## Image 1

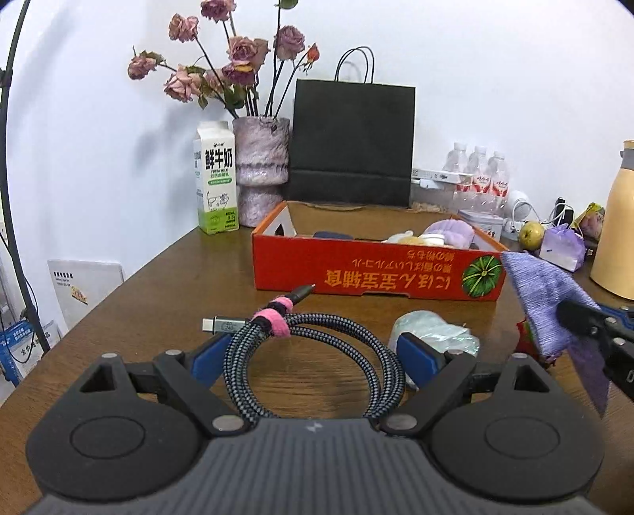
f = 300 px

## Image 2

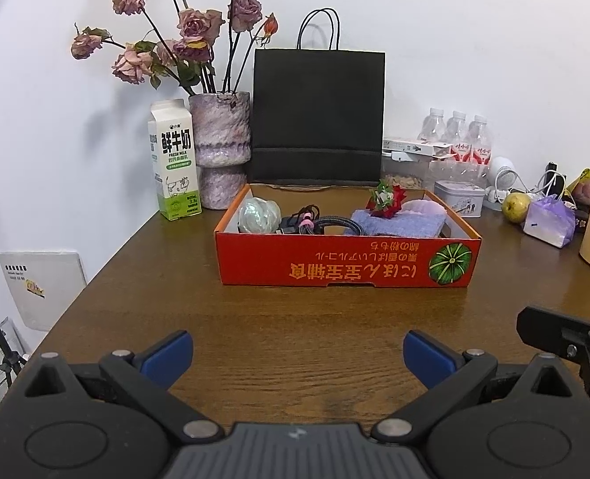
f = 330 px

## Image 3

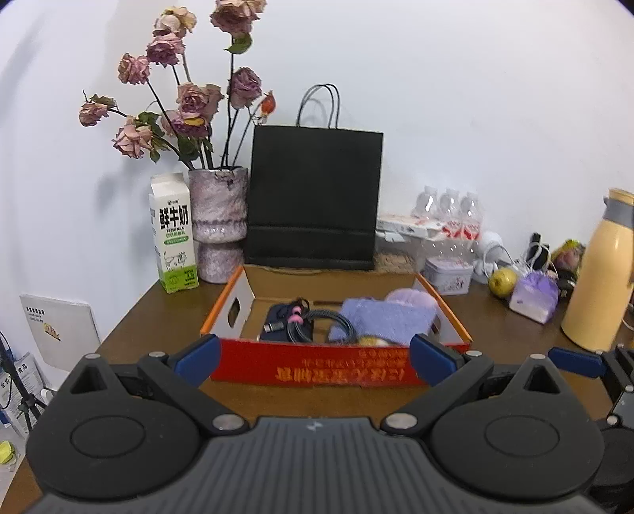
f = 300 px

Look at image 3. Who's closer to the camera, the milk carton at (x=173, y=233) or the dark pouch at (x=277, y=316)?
the dark pouch

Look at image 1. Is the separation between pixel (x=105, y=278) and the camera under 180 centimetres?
yep

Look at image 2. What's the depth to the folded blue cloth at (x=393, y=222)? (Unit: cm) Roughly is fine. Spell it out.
forty-three centimetres

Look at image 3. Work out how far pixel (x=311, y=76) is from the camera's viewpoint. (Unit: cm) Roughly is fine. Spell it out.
fifty-seven centimetres

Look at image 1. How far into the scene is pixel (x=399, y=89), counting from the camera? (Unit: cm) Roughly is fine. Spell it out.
fifty-one centimetres

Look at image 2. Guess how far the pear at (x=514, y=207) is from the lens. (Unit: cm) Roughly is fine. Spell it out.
sixty centimetres

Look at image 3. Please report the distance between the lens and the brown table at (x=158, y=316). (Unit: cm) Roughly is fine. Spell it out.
forty-six centimetres

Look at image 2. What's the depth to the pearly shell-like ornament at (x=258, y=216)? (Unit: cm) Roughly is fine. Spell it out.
forty-five centimetres

